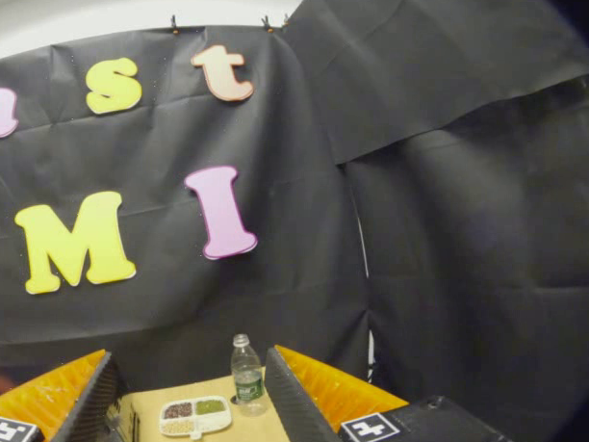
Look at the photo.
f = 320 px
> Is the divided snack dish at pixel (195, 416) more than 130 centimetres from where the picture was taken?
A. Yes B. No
B
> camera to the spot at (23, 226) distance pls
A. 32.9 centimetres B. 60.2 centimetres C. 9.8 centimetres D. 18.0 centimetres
B
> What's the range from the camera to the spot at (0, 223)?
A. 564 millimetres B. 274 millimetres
A
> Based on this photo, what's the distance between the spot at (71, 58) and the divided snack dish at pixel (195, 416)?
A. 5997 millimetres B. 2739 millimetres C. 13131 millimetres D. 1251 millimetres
D
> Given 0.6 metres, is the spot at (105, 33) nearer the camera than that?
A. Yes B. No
B
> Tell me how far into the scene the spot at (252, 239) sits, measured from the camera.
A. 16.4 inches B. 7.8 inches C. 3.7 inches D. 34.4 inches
D
